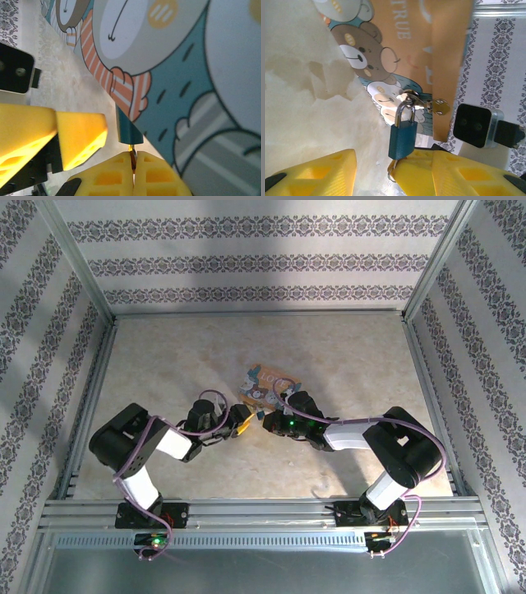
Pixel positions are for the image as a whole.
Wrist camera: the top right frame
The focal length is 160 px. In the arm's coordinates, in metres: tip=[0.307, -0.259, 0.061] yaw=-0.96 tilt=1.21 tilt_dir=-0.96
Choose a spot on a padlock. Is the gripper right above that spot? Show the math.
Padlock: pixel (403, 140)
Going straight down, the gripper lands at: (331, 138)
Offset right in the image ≈ 0.024 m
Offset up in the image ≈ -0.007 m
Image right, in the arm's axes = (cos(yaw), sin(yaw)) = (cos(-0.96), sin(-0.96)) = (0.574, -0.819)
Image up, in the arm's axes = (-sin(yaw), cos(yaw)) = (0.819, 0.574)
Move = offset right × image right + offset up × image up = 0.024 × (0.574, -0.819) + (-0.007) × (0.819, 0.574) = (0.008, -0.024) m
Target = tip + move = (0.307, -0.259) + (0.008, -0.024) = (0.315, -0.283) m
Distance to move = √(0.008² + (-0.024)²) = 0.025 m
Lined up (within 0.02 m)? 0.025 ≥ 0.02, so no
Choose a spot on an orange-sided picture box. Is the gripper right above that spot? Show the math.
Orange-sided picture box: pixel (448, 48)
Going straight down, the gripper lands at: (331, 138)
Offset right in the image ≈ 0.012 m
Offset up in the image ≈ 0.061 m
Image right, in the arm's axes = (cos(yaw), sin(yaw)) = (cos(-0.96), sin(-0.96)) = (0.574, -0.819)
Image up, in the arm's axes = (-sin(yaw), cos(yaw)) = (0.819, 0.574)
Move = offset right × image right + offset up × image up = 0.012 × (0.574, -0.819) + 0.061 × (0.819, 0.574) = (0.057, 0.025) m
Target = tip + move = (0.307, -0.259) + (0.057, 0.025) = (0.364, -0.234) m
Distance to move = √(0.057² + 0.025²) = 0.062 m
Lined up (within 0.02 m)? 0.062 ≥ 0.02, so no
